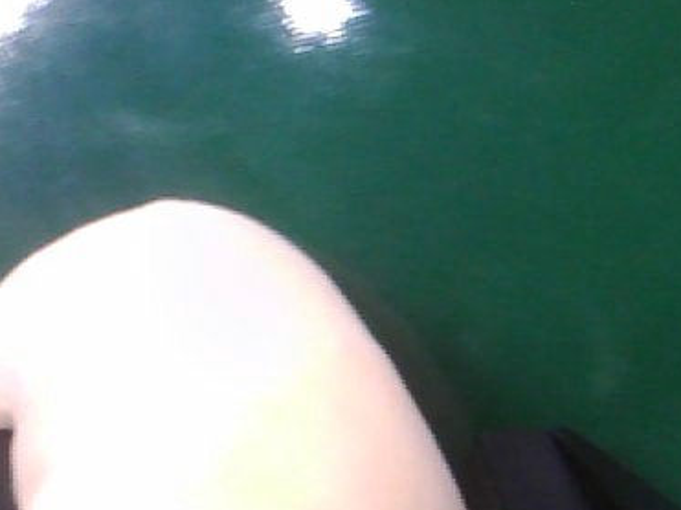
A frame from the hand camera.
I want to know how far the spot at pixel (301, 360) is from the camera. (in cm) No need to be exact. 10 cm.
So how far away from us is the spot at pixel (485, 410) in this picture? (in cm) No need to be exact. 14 cm.
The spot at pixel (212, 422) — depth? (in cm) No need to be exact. 9 cm.
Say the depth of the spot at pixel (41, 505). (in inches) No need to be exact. 3 in.
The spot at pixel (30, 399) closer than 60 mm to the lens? No.
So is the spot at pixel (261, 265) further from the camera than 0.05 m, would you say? Yes.
